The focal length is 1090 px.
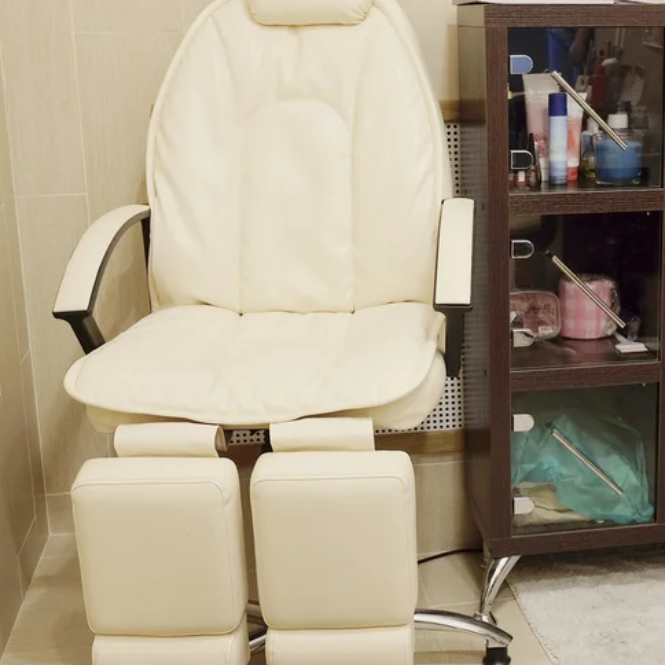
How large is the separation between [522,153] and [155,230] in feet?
2.28

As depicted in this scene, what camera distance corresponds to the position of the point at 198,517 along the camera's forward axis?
154 cm

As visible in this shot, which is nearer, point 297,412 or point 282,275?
point 297,412

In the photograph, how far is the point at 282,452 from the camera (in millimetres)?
1578

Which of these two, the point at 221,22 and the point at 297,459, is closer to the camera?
the point at 297,459

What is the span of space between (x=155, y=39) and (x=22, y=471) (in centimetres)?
91

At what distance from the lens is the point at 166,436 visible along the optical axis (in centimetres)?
158

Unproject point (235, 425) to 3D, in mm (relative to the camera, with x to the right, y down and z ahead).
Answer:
(-141, 135, 1577)

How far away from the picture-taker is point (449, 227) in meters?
1.73

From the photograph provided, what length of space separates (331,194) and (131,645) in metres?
0.86

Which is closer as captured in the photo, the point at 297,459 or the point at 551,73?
the point at 297,459

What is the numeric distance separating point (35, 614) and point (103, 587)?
0.55 meters

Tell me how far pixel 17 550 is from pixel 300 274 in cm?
77

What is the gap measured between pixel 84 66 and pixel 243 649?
1208 mm

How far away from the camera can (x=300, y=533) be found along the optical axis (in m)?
1.54

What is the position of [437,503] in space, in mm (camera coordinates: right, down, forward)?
(232, 378, 2413)

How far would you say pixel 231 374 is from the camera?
5.36ft

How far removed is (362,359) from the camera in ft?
5.40

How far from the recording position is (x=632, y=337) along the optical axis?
214 centimetres

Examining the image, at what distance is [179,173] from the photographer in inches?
77.7

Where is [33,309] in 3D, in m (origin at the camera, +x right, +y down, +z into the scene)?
(-0.63, -0.05, 2.28)
